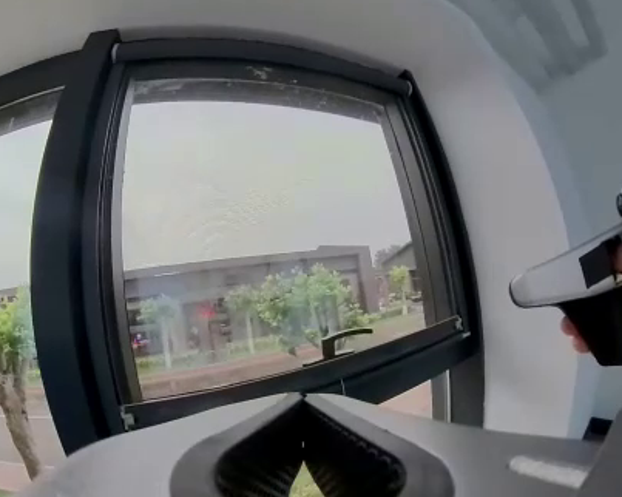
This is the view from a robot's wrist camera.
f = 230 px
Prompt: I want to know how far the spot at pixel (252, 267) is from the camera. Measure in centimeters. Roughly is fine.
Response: approximately 44 cm

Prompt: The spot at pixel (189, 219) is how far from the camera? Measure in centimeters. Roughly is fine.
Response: approximately 41 cm

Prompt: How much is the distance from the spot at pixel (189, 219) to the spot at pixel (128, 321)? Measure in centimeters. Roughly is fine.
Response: approximately 22 cm

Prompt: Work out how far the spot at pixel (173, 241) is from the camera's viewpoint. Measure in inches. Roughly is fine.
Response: approximately 15 in

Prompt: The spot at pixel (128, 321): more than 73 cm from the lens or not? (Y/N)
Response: N

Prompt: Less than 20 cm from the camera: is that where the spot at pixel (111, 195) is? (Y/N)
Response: N

